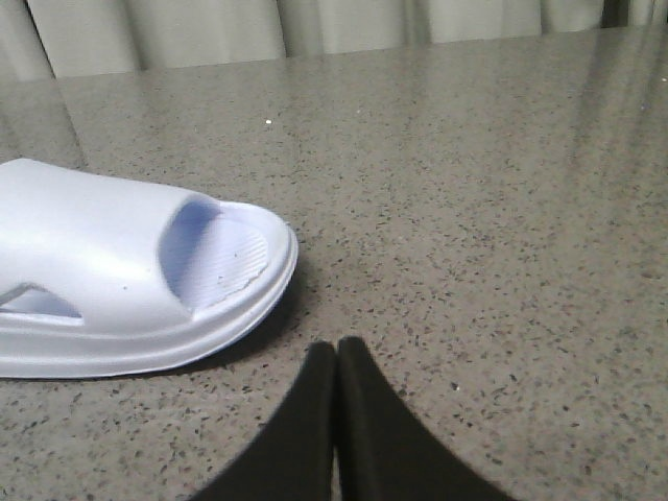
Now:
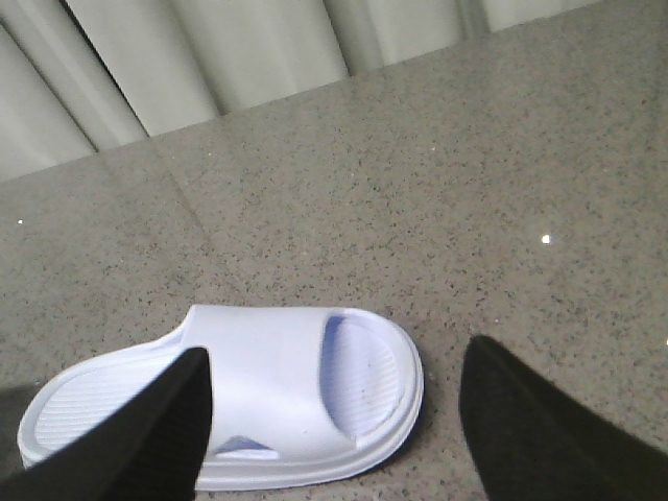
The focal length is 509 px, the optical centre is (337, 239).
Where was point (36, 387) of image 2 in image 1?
out of view
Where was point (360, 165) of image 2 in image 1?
[279, 116]
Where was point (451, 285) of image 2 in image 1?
[352, 210]
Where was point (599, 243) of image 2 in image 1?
[514, 189]
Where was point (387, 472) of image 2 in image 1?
[229, 369]
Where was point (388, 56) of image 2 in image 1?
[329, 48]
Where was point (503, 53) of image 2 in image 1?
[441, 57]
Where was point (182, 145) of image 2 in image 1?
[88, 86]
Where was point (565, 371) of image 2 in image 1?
[463, 285]
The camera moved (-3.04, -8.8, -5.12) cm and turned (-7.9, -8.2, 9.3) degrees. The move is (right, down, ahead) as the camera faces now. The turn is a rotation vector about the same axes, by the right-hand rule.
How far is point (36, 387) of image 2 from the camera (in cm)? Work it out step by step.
Match in image 1: out of view, so can't triangulate
Depth ≈ 36.9 cm
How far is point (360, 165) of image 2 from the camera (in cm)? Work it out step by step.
Match in image 1: (279, 116)
Lens distortion: small
Corrected for the turn = (279, 116) rotated by (7.9, 8.2, -9.3) degrees = (325, 46)
Disparity in y = 46 - 165 = -119 px
Pixels from centre = 46 - 239 = -193 px
Depth = (focal length × move down - pixels from centre × move ahead) / disparity = (509 × (-8.8) - (-193) × (-5.12)) / (-119) = (-4479.2 - 988.16) / (-119) = -5467.36 / (-119) = 45.9 cm
